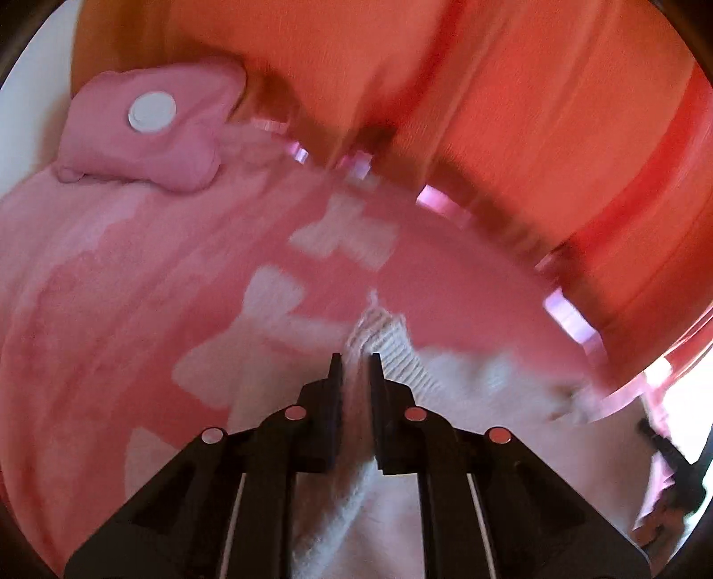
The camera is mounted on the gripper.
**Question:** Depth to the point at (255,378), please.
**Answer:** 5.9 in

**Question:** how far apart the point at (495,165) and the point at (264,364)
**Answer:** 12.0 in

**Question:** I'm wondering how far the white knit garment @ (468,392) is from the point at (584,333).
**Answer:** 14.3 in

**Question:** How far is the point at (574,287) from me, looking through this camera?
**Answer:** 13.0 in

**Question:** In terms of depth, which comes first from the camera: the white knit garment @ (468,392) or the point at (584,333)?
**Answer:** The white knit garment @ (468,392)

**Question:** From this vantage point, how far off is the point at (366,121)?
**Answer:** 10.2 in

